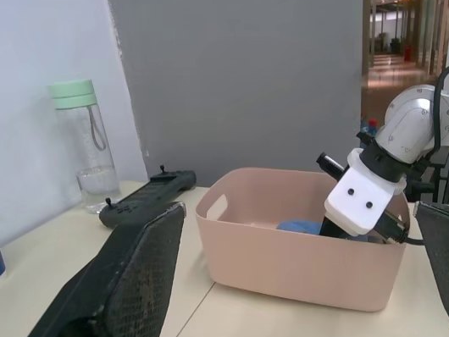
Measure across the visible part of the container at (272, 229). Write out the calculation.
True size ≈ 22.6 cm
Edges: (196, 216), (402, 253)
Size in pixels = sqrt((402 - 196)^2 + (253 - 216)^2) = 209 px
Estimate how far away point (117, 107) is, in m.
0.850
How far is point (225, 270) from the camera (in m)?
0.403
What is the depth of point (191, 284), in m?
0.458
